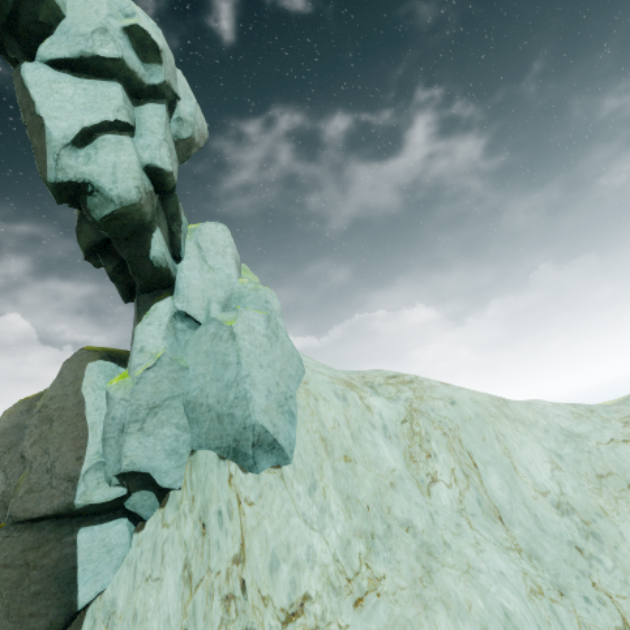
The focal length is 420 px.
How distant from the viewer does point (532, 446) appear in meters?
16.3

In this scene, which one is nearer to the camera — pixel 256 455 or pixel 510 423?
pixel 256 455

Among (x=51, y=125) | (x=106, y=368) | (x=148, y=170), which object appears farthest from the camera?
(x=106, y=368)

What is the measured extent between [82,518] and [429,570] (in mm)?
12878

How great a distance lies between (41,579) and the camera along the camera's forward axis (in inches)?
607

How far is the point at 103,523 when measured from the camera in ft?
53.7

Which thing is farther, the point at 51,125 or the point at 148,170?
the point at 148,170

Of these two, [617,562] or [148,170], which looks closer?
[617,562]

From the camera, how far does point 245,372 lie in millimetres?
15856

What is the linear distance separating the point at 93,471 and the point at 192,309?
6992 mm

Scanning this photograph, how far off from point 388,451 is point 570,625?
24.5ft

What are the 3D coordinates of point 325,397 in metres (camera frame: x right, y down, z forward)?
(0.50, 3.46, 17.41)

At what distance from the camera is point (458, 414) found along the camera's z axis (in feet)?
55.5

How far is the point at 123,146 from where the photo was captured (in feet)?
52.0

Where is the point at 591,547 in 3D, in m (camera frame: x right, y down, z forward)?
(9.45, 7.93, 13.31)

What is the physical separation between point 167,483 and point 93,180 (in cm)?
1118

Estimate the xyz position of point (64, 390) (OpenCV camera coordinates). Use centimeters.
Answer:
(-1019, 314, 1798)

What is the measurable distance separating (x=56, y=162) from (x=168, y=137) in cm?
443

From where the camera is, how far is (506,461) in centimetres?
1562

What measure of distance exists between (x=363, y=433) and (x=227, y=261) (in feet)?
33.2

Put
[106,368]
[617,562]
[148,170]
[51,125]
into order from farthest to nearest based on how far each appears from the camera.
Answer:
[106,368] → [148,170] → [51,125] → [617,562]

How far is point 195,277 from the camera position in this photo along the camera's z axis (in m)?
18.6

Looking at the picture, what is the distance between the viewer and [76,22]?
1647 centimetres
